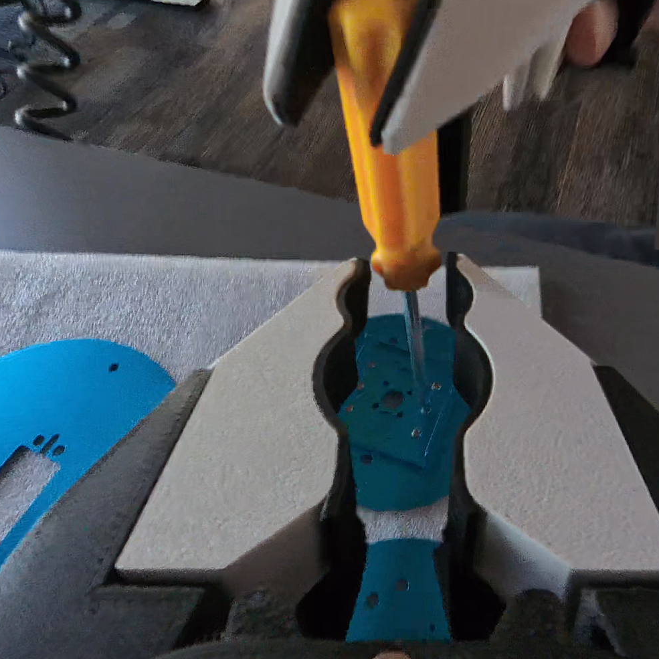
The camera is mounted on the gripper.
Prompt: Give me the range from the camera to pixel (120, 43).
(a) 72 inches
(b) 39 inches
Response: a

Prompt: Give me the range from the camera to pixel (259, 360).
(a) 2 inches
(b) 4 inches
Response: b

Prompt: Give me the range from the camera to pixel (273, 259).
(a) 16 inches
(b) 10 inches
Response: b

